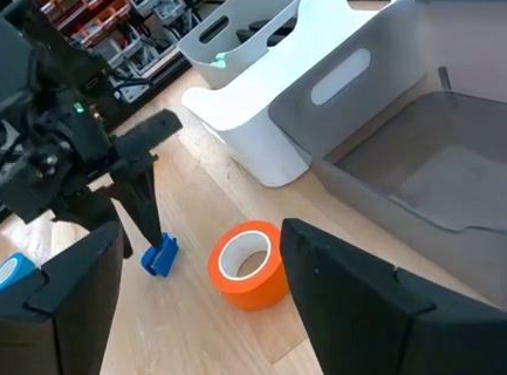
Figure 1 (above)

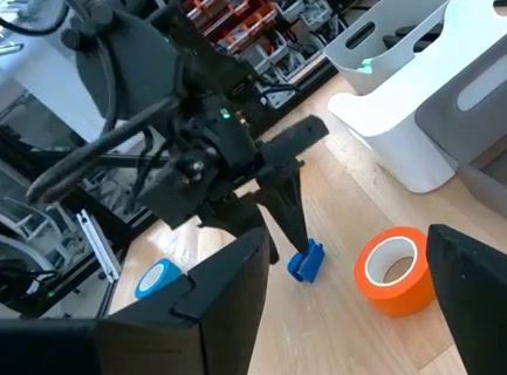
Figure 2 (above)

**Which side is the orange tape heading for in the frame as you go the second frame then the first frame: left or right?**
Left

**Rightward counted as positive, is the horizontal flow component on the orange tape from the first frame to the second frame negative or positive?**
Positive

